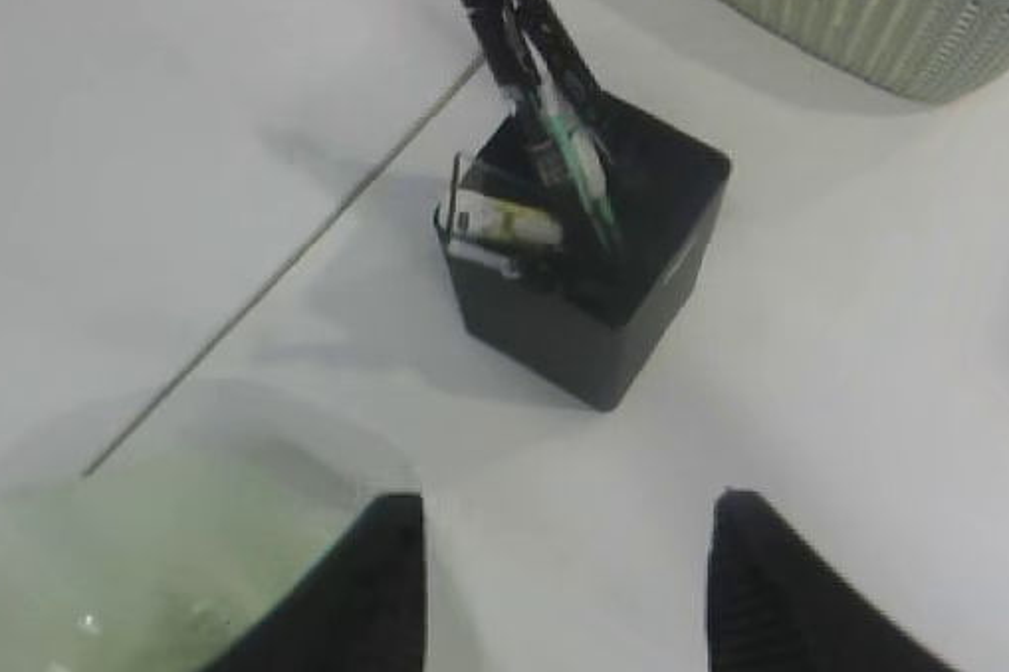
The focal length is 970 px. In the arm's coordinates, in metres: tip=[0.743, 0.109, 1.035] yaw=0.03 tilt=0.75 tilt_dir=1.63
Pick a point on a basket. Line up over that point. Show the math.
Basket: at (928, 30)
Where the gripper would land: (569, 652)
Offset right in the image: about 0.142 m
Offset up in the image: about 0.233 m
Image right, in the arm's axes = (cos(yaw), sin(yaw)) = (cos(0.03), sin(0.03)) = (1.000, 0.030)
Image up, in the arm's axes = (-sin(yaw), cos(yaw)) = (-0.030, 1.000)
Move = offset right * image right + offset up * image up = 0.142 * (1.000, 0.030) + 0.233 * (-0.030, 1.000) = (0.135, 0.237) m
New position = tip + move = (0.743, 0.109) + (0.135, 0.237) = (0.878, 0.346) m
Length of the move = sqrt(0.135^2 + 0.237^2) = 0.273 m
Lined up before moving (within 0.02 m)? 0.273 >= 0.02, so no
